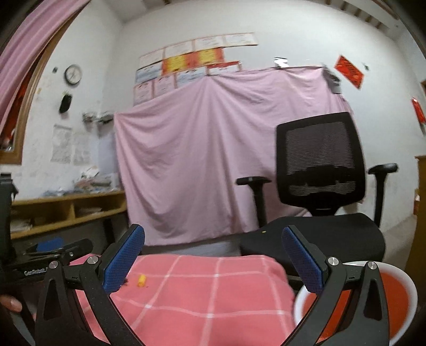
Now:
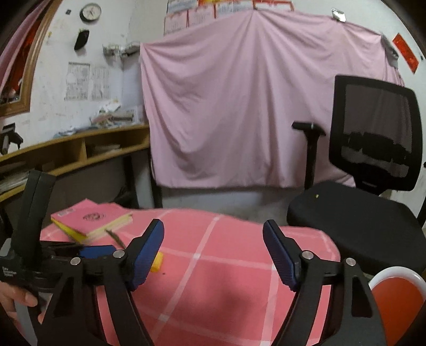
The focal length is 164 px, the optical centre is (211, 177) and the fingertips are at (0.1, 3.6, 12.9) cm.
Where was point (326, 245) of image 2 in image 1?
[263, 262]
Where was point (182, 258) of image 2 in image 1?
[157, 278]
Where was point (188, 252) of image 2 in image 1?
[161, 274]
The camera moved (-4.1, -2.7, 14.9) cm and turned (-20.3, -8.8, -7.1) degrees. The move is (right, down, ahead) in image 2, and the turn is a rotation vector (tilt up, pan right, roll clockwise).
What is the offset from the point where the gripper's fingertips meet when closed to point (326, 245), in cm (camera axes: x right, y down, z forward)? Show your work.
Match in image 1: (263, 262)
Lens distortion: too large to triangulate
Estimated depth ≈ 21.4 cm
Right of the camera ≈ 19.8 cm
Down from the camera ≈ 11.7 cm
Offset = (right, down, depth) - fingertips = (19.8, 11.7, 21.4) - (0.1, 3.6, 12.9) = (19.7, 8.1, 8.5) cm
If I closed now, would that point be between the fingertips? no
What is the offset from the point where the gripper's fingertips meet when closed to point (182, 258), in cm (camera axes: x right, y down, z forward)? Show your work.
Match in image 1: (157, 278)
Lens distortion: too large to triangulate
Estimated depth ≈ 20.8 cm
Right of the camera ≈ -4.0 cm
Down from the camera ≈ 11.3 cm
Offset = (right, down, depth) - fingertips = (-4.0, 11.3, 20.8) - (0.1, 3.6, 12.9) = (-4.1, 7.7, 7.9) cm
If I closed now, would that point be between the fingertips? no
